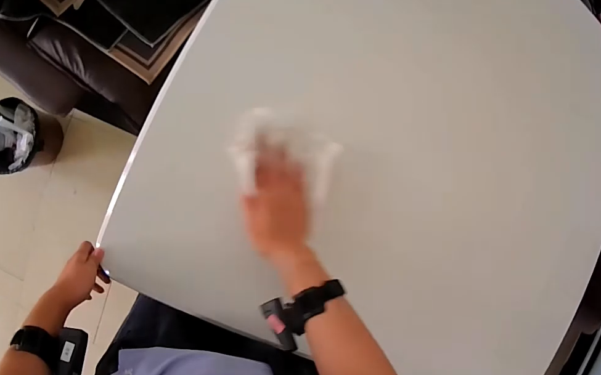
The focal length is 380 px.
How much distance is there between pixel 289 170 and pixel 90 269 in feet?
1.016

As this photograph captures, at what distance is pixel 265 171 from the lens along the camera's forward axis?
510 millimetres

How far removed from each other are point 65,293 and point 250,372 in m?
0.254

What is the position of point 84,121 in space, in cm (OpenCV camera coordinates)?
(-74.9, -24.5, 115.7)

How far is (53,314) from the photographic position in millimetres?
370

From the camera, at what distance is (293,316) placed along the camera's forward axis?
0.438 metres

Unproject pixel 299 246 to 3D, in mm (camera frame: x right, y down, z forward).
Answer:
(-1, 78, 490)

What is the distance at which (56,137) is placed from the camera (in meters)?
1.119

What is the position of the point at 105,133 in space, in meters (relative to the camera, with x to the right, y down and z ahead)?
(-0.670, -0.200, 1.181)

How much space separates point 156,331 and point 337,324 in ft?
0.871

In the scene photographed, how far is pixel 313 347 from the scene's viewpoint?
412 millimetres

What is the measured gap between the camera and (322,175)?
1.754 ft

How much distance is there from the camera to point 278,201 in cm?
50.2

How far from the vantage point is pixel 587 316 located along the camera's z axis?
0.738 meters

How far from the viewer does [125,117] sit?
0.745 m

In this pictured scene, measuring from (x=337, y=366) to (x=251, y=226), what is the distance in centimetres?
21.5
